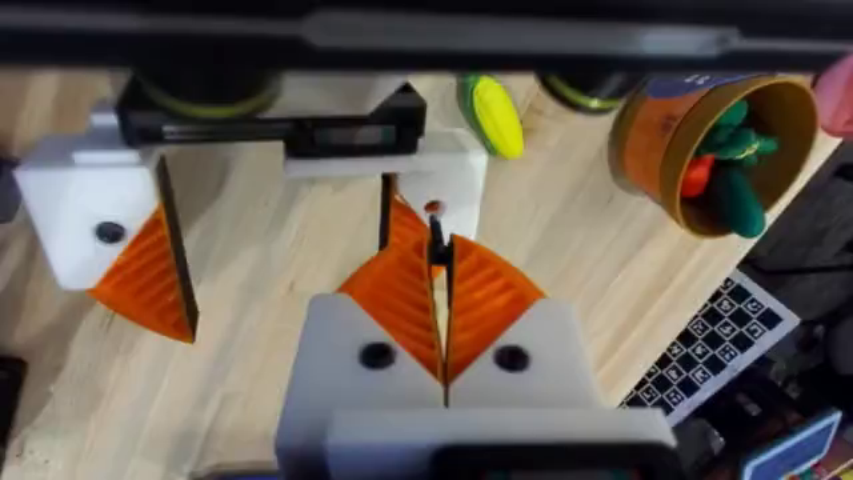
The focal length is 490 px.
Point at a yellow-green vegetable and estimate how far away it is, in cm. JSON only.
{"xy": [496, 114], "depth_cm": 37.9}
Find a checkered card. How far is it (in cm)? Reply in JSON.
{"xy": [693, 354], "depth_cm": 153.3}
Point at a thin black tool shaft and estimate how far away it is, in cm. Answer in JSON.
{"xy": [436, 247], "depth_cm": 18.9}
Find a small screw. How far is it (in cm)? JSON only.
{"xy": [433, 208], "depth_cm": 22.3}
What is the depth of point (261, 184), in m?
0.375
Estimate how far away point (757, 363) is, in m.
2.735
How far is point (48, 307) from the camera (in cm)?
37.1
